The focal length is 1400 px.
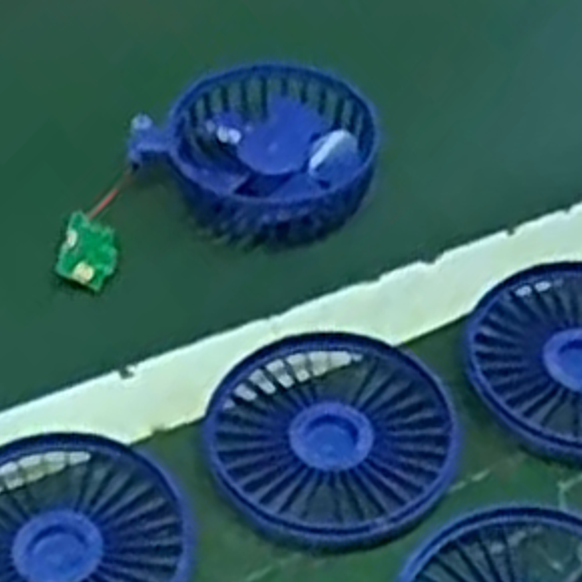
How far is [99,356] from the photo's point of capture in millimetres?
1045

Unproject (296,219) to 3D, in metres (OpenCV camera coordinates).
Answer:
(0.002, -0.029, 0.590)

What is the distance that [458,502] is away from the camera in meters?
0.478

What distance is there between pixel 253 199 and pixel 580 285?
0.138m

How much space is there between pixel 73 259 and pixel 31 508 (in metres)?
0.139

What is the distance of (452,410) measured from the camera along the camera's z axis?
49.5 cm

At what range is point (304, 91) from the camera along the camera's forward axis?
632 mm

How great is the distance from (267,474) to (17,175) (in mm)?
574

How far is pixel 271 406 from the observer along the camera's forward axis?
0.498 metres

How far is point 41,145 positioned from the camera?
39.41 inches

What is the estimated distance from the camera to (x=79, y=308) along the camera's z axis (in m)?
1.024

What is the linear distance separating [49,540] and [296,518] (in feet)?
0.269

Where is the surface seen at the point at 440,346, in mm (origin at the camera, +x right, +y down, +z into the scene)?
(57, 21, 534)

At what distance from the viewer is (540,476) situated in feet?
1.599

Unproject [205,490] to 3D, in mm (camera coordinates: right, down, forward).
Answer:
(-29, 69, 479)

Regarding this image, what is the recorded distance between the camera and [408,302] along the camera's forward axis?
0.560m
